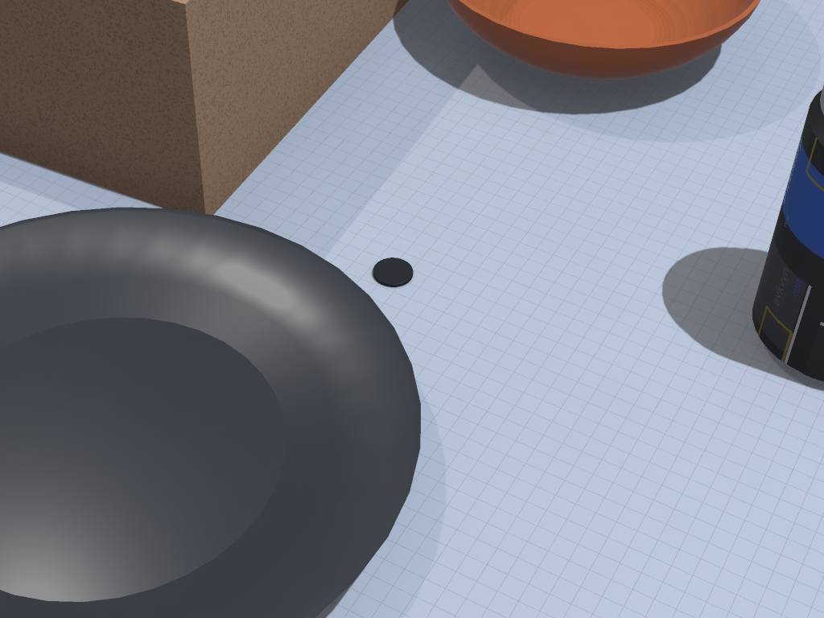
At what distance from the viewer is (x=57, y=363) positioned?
1.895 ft

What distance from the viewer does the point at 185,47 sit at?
0.585 m

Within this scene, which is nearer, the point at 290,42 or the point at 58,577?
the point at 58,577

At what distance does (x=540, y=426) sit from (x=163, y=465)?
155 mm

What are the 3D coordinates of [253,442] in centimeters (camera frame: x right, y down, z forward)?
(-6.4, 5.4, 54.9)

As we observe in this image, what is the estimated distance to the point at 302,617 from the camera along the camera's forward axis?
47.0 cm

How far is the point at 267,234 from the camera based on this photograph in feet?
2.016

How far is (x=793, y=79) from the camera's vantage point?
0.756 m

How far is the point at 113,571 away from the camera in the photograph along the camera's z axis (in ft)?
1.648

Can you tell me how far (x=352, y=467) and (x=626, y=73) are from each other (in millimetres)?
290

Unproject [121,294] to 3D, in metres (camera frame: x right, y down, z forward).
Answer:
(-0.129, -0.007, 0.604)

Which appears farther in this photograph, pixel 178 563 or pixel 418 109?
pixel 418 109

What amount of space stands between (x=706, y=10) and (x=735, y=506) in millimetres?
347

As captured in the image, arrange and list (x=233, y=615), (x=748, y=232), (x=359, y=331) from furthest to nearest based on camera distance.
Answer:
(x=748, y=232) > (x=359, y=331) > (x=233, y=615)

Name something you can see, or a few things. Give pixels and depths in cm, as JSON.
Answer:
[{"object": "coin", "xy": [393, 272], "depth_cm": 62.8}]

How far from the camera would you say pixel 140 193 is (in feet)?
2.166

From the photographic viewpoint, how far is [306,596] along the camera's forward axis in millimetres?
479

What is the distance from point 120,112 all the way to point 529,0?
0.922 ft
